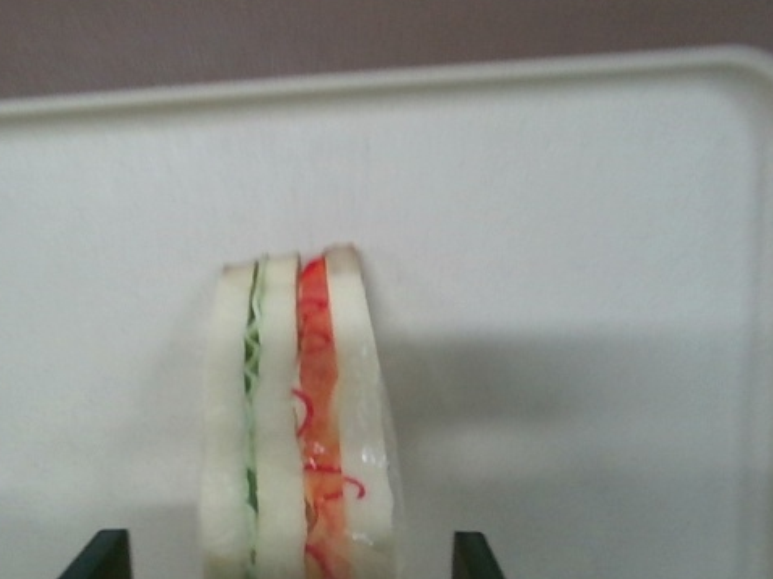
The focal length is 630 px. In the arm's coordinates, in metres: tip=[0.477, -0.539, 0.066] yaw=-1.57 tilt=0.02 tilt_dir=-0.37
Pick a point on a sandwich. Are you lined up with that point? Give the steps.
Sandwich: at (298, 486)
Going straight down, the gripper lands at: (295, 547)
Offset right in the picture ≈ 0.002 m
Offset up in the picture ≈ 0.020 m
Picture right, in the arm's axes = (cos(yaw), sin(yaw)) = (cos(-1.57), sin(-1.57)) = (0.001, -1.000)
Picture up, in the arm's axes = (-sin(yaw), cos(yaw)) = (1.000, 0.001)
Move = offset right · picture right + offset up · picture up = 0.002 · (0.001, -1.000) + 0.020 · (1.000, 0.001) = (0.020, -0.002) m
Target = tip + move = (0.477, -0.539) + (0.020, -0.002) = (0.497, -0.541) m
Distance to move = √(0.020² + (-0.002)²) = 0.02010 m
Lined up (within 0.02 m)? 0.02010 ≥ 0.02, so no
